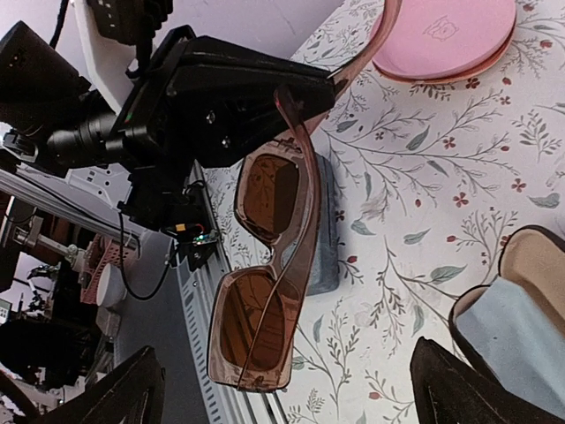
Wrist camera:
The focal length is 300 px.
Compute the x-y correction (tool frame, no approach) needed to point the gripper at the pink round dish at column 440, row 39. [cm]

18.6 centimeters right, 15.0 centimeters up

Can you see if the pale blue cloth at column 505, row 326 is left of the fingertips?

no

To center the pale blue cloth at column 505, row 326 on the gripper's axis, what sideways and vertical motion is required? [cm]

14.3 centimeters right, 4.5 centimeters down

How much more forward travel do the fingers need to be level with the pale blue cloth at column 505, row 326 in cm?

approx. 4.0 centimeters

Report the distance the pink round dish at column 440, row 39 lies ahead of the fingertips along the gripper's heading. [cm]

approx. 28.3 centimeters

